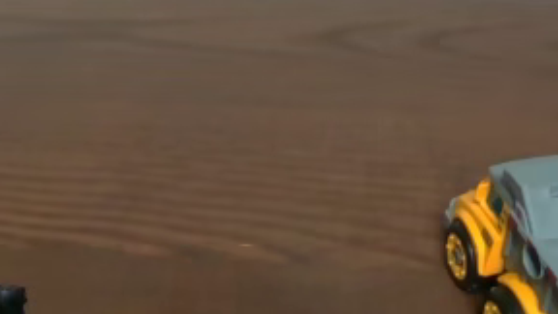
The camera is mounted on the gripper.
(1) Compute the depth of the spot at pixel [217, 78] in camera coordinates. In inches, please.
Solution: Approx. 19.0 in
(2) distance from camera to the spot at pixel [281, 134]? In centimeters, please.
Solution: Approx. 42.1 cm
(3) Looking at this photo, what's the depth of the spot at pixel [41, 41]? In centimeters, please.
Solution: Approx. 54.8 cm
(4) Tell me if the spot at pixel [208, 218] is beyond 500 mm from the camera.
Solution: No
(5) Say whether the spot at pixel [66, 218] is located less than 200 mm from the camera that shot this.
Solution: No
